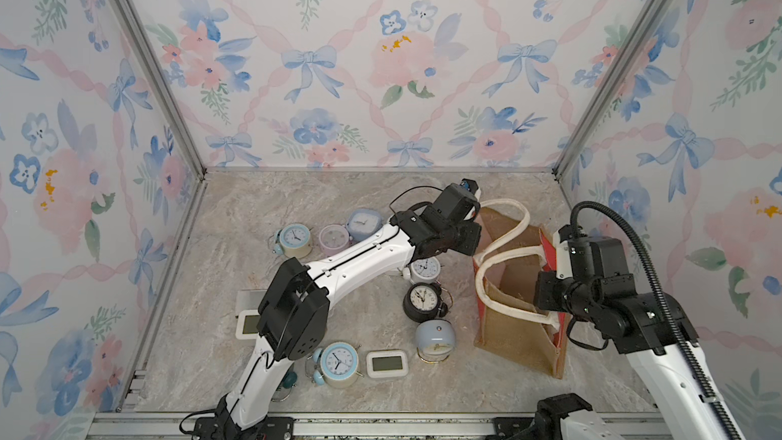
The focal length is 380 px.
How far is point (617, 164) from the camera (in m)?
1.024
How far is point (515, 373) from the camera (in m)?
0.845
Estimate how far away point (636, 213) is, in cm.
93.8
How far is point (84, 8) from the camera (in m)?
0.757
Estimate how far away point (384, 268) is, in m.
0.598
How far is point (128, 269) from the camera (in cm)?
89.7
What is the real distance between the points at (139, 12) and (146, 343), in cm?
78.2
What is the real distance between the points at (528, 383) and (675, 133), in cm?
63.6
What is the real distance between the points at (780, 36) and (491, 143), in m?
0.649
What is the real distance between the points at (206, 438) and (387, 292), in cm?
49.7
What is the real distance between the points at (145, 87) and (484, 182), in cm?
101.2
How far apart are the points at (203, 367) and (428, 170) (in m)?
0.850
